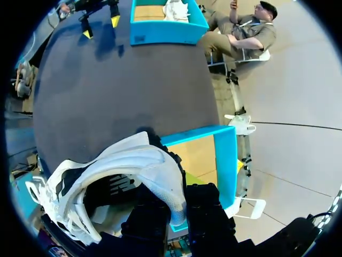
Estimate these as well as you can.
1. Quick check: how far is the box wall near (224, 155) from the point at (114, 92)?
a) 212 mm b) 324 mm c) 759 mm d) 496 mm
d
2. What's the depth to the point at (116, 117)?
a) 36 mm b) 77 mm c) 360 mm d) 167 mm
c
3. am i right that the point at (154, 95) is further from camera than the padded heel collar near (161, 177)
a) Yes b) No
a
